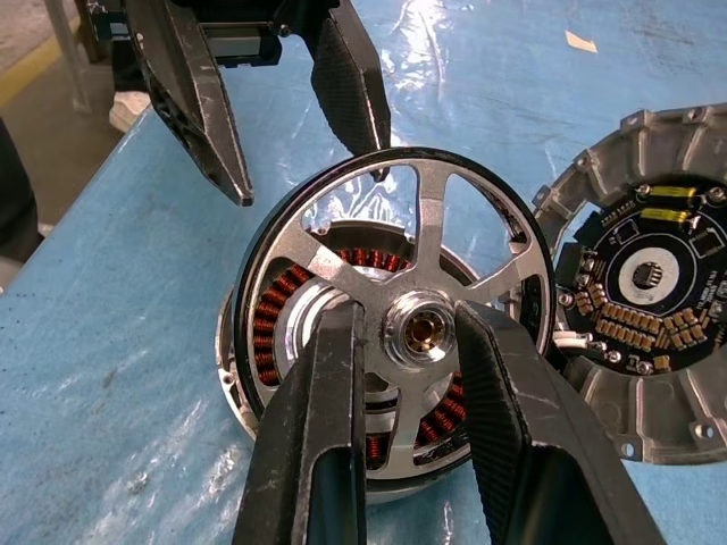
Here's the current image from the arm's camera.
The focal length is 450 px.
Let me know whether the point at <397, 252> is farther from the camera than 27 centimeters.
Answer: no
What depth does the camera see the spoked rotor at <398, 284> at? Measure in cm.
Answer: approx. 10.4 centimeters
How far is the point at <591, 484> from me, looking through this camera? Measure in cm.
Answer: approx. 5.6 centimeters
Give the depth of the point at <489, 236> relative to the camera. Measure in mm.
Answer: approx. 224 millimeters
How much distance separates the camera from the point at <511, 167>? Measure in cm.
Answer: approx. 27.1 centimeters
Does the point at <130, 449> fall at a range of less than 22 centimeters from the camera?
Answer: yes
